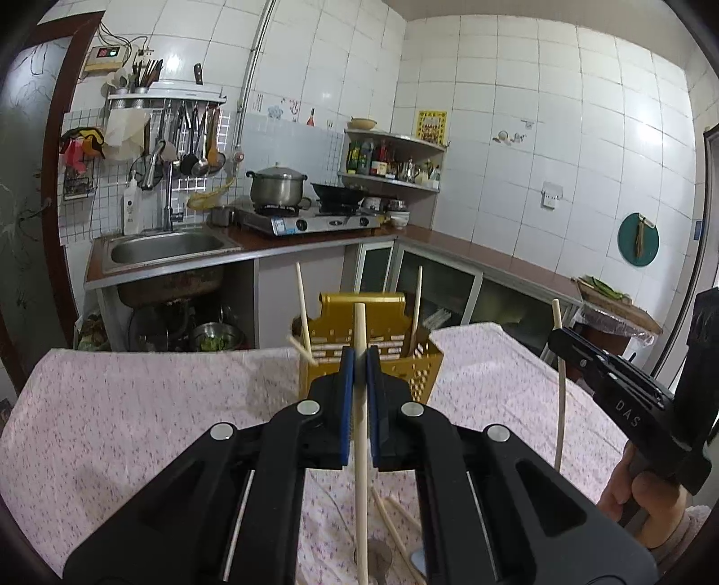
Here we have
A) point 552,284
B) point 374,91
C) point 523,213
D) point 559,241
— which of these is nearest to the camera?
point 552,284

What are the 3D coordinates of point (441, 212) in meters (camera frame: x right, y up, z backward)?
(0.623, 0.560, -1.987)

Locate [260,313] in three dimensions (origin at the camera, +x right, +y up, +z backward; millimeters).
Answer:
(-414, -111, -1115)

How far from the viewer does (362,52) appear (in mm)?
1537

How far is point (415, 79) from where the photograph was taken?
5.955 feet

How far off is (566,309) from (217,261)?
1.472m

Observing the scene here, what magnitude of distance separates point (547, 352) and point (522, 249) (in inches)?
30.96

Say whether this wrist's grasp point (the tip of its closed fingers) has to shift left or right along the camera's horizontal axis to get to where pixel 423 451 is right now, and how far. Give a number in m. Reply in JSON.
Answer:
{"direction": "right", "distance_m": 0.017}

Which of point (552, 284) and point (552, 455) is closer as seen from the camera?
point (552, 455)

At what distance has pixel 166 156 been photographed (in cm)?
80.9

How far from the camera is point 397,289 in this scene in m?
1.711

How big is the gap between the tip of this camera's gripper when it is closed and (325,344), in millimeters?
211

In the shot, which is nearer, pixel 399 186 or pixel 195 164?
pixel 195 164

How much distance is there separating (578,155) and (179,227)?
91.99 inches

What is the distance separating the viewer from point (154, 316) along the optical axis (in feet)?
3.502

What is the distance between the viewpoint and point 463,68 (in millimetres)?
1540

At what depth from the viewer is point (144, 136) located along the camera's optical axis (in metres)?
0.780

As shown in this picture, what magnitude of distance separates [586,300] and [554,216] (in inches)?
25.34

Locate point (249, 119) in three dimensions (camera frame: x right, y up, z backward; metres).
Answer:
(-0.590, 0.901, -1.218)

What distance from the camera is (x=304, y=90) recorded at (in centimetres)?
138.1

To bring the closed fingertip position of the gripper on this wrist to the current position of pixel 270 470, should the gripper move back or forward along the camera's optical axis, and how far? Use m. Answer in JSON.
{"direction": "back", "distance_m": 0.081}

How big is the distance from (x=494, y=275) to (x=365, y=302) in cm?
116.7

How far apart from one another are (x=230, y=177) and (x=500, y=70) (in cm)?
199.1

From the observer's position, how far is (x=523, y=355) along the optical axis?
0.539 m

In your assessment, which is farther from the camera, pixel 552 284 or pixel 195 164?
pixel 552 284

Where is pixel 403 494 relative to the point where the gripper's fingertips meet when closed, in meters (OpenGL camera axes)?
(0.050, -0.196, -0.113)

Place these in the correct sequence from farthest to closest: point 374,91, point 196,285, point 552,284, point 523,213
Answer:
point 374,91 → point 523,213 → point 552,284 → point 196,285
